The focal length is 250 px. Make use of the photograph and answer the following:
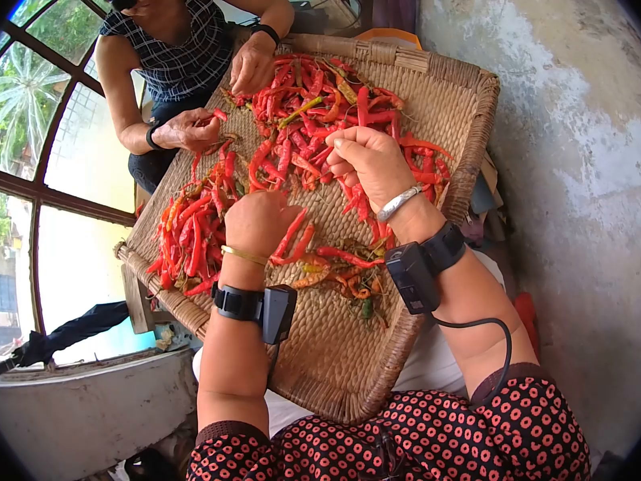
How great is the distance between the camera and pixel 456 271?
0.699 ft

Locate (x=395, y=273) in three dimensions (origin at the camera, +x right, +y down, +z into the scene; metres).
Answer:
(0.063, 0.028, 0.201)

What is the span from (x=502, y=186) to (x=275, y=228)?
0.64 metres

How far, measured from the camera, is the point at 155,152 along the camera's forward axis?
462 millimetres

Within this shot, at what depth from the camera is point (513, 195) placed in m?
0.51

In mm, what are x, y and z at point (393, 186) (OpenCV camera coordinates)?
(67, -49, 216)

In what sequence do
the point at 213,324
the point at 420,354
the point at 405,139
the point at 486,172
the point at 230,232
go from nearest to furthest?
the point at 213,324
the point at 230,232
the point at 420,354
the point at 405,139
the point at 486,172

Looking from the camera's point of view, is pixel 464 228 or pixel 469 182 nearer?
pixel 469 182

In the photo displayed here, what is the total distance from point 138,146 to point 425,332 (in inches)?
25.95

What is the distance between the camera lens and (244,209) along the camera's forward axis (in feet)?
0.96

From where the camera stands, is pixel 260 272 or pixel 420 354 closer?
pixel 260 272

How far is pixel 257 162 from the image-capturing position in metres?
0.41

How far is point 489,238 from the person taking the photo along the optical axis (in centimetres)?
62.5

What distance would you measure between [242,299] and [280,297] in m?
0.04

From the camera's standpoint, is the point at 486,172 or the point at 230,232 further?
the point at 486,172

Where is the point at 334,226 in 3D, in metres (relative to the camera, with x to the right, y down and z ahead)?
(0.023, -0.022, 0.403)

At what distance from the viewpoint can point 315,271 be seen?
0.39m

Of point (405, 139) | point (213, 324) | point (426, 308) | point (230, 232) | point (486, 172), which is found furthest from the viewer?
point (486, 172)

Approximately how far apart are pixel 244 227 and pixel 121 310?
0.83 meters

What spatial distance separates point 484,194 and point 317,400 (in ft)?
1.90

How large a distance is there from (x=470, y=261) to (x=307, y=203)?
0.28 meters

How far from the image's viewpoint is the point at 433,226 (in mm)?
215

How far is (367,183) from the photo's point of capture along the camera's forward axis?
0.749ft
